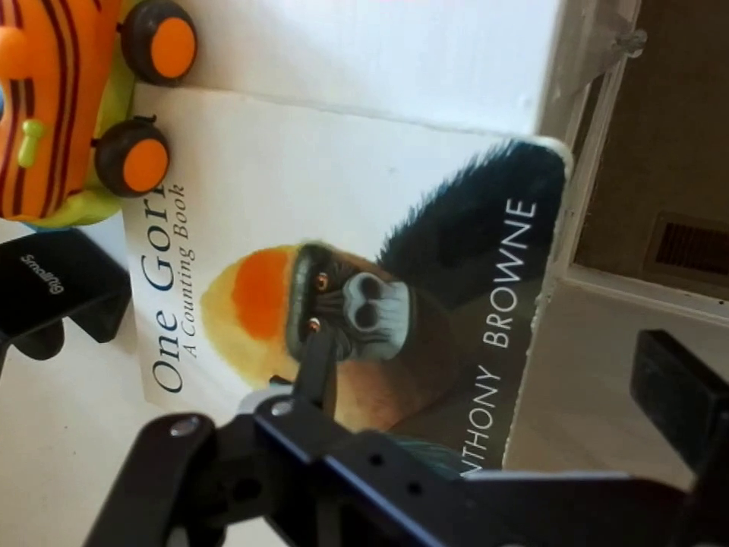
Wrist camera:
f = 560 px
Camera distance of the point at <22, 289>? 25.3 cm
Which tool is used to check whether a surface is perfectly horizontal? A spirit level
depth of the book at <364, 305> 21.7 cm
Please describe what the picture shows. The picture shows a counting book with a gorilla on its cover lying on a white surface, with an orange toy vehicle and a black object beside it and black gripper parts in the foreground.
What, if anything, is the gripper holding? The gripper does not appear to be holding anything.
What depth does the camera see point <255, 105> at? 20.8 cm
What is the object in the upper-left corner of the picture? An orange toy car
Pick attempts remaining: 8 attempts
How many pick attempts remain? 8 attempts
